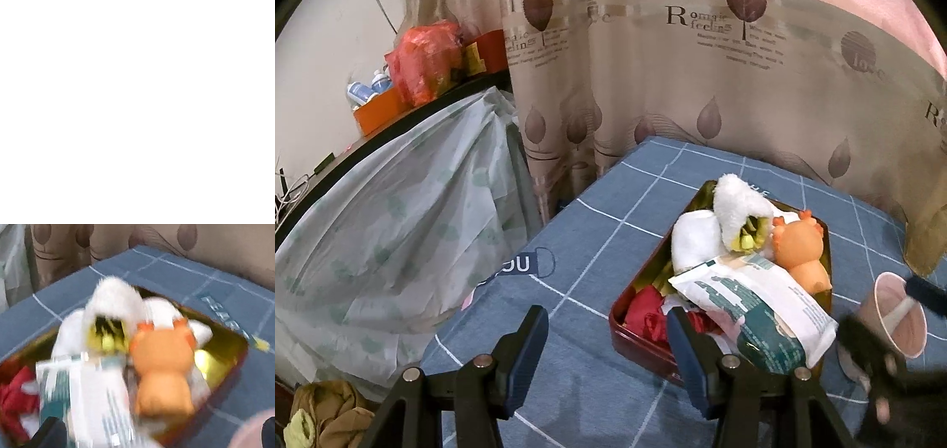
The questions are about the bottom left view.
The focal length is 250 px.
**How far into the scene is the orange soft toy at pixel <164, 371>, counting from the camera? Answer in a sentence.**
From where the picture was taken, the orange soft toy at pixel <164, 371> is about 0.193 m away.

**please estimate depth for the red cloth at pixel <14, 396>
Answer in a sentence.**
From the viewpoint of this photo, the red cloth at pixel <14, 396> is 0.201 m away.

**Could you estimate how far the spot at pixel <52, 367> is from the camera? Answer in a sentence.**
The image puts the spot at pixel <52, 367> at a depth of 0.223 m.

**Need the camera-distance difference: the spot at pixel <49, 348> minus the spot at pixel <173, 343>. Answer in a sentence.**
The distance from the camera to the spot at pixel <49, 348> exceeds that to the spot at pixel <173, 343> by 0.076 m.

**Between the spot at pixel <215, 314> and the spot at pixel <93, 386>, what's closest to the camera? Answer in a sentence.**
The spot at pixel <215, 314> and the spot at pixel <93, 386> differ in depth, and the closer of them is the spot at pixel <93, 386>.

**How far into the scene is the spot at pixel <240, 340>, counting from the camera? Answer in a sentence.**
The spot at pixel <240, 340> appears at a camera distance of 0.253 m.

